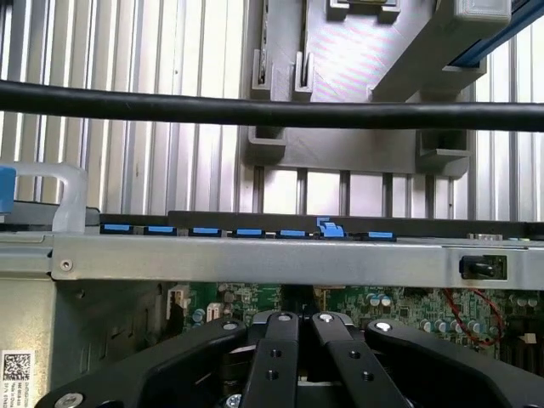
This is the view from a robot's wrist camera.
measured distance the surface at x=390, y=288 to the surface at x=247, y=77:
228 millimetres
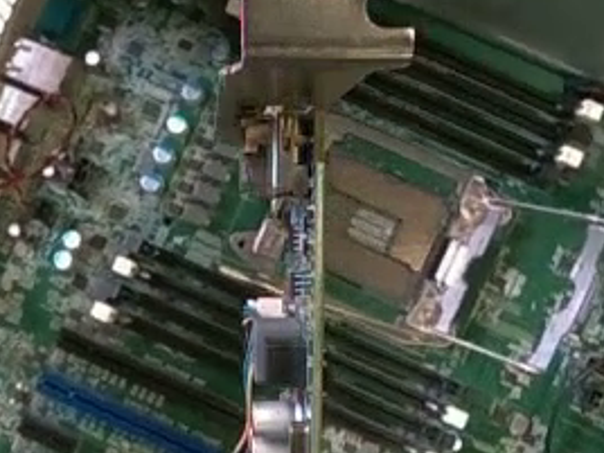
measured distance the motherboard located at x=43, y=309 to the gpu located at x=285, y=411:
244 millimetres
